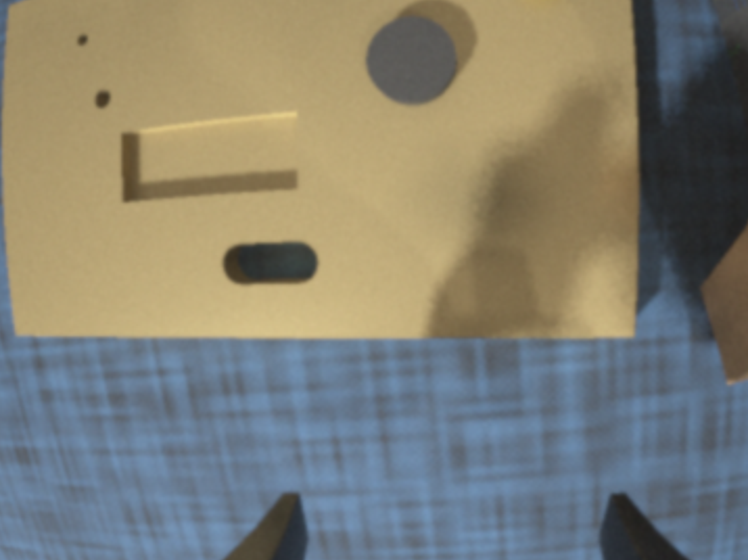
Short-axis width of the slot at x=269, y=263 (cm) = 1 centimeter
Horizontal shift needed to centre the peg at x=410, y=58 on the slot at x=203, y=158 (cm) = 6 centimeters
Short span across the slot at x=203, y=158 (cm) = 2 centimeters
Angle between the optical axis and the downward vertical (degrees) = 12°
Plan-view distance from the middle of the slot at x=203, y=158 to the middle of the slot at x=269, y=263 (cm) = 4 centimeters
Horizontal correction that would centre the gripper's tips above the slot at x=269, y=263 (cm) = 8 centimeters
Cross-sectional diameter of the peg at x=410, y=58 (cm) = 2 centimeters
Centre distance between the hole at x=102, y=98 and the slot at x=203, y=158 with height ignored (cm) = 4 centimeters
